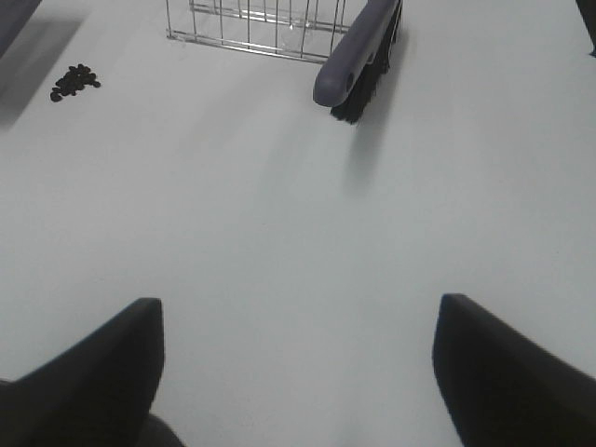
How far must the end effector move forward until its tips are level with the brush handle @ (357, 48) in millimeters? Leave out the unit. 330
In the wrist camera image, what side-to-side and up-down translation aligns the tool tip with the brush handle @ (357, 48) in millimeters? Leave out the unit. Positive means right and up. [59, 56]
